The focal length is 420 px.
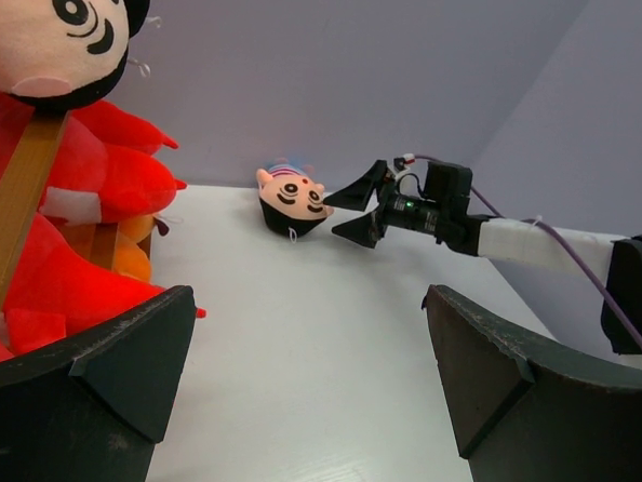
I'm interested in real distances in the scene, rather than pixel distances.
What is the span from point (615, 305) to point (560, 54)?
2.125 ft

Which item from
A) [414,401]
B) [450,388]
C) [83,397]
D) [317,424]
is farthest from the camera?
[414,401]

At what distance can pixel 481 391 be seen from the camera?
98mm

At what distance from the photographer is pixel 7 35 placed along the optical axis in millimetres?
246

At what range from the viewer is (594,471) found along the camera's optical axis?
61 millimetres

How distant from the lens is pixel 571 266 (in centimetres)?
52.2

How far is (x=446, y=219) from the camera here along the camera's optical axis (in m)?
0.67

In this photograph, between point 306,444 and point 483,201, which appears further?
point 483,201

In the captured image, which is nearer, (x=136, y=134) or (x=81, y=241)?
(x=81, y=241)

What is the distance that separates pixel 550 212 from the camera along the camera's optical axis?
91.1 cm

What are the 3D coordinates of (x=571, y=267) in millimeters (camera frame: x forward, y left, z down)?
(522, -314, 33)

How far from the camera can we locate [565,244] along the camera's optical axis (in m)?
0.52

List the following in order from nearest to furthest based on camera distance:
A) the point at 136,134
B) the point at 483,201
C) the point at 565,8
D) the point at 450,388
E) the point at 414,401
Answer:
the point at 450,388
the point at 136,134
the point at 414,401
the point at 565,8
the point at 483,201

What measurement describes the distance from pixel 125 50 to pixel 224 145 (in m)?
0.45

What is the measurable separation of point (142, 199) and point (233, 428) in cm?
27.4

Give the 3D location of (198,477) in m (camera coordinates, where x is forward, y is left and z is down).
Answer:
(0.429, 0.126, 0.242)

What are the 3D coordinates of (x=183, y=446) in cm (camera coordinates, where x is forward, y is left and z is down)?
(44.5, 14.6, 21.9)

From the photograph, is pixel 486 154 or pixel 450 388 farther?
pixel 486 154

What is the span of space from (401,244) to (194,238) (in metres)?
0.43

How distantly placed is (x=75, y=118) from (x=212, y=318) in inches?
11.61

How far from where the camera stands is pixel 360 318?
0.68 metres

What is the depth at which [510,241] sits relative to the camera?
1.928 ft

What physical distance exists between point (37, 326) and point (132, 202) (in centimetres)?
15.5
